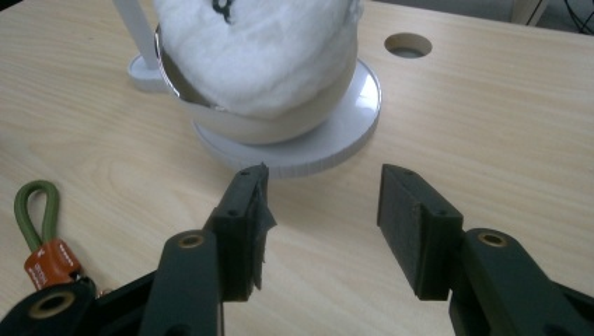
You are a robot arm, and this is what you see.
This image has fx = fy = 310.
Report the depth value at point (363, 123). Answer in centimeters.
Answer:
Roughly 24.5 cm
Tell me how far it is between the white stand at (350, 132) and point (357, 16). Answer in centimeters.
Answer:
Roughly 10.6 cm
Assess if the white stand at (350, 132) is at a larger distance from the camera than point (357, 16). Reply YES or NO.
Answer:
YES
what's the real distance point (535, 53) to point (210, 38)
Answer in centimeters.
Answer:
Roughly 33.3 cm
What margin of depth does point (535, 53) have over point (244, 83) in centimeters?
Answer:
Roughly 15.8 cm
